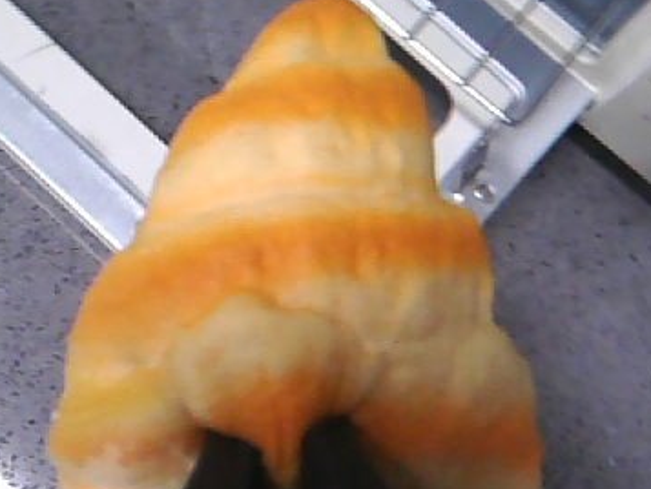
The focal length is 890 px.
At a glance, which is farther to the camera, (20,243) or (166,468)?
(20,243)

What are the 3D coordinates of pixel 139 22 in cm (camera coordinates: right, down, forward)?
(-7.3, -8.7, 35.0)

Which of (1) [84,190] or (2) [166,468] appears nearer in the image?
(2) [166,468]

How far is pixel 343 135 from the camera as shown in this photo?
127mm

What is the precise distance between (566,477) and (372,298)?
9.86 inches

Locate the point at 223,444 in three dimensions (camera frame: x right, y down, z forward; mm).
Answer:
(-12, 24, 105)

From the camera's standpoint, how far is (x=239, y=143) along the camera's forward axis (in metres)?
0.127

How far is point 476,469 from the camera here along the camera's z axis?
12.1cm

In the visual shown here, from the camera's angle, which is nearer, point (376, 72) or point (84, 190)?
point (376, 72)

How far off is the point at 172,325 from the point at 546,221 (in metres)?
0.271

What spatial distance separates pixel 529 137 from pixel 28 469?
21.3 cm

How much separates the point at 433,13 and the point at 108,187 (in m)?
0.132

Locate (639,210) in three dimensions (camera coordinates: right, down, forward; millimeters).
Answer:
(127, -14, 369)

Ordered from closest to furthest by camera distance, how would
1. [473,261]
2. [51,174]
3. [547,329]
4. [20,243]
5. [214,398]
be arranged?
[214,398], [473,261], [51,174], [20,243], [547,329]

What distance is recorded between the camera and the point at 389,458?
11.4 centimetres

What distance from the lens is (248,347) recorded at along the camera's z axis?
0.346 feet

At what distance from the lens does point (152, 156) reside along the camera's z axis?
305 millimetres

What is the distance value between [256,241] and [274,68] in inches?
1.32

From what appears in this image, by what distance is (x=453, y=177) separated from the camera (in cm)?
32.1

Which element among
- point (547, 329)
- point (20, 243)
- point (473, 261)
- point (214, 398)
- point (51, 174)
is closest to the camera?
point (214, 398)

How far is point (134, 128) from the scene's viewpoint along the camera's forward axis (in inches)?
12.07

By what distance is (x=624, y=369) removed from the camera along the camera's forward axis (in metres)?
0.351

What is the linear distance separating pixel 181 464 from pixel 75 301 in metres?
0.225
